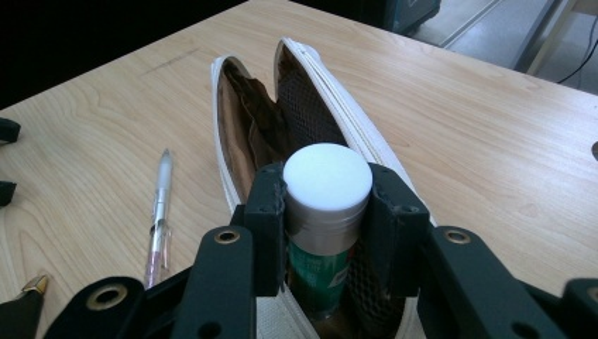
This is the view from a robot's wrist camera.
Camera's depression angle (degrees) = 49
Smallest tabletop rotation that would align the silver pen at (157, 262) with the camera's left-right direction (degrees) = 78
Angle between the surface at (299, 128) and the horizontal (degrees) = 75
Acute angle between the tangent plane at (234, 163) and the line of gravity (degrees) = 35
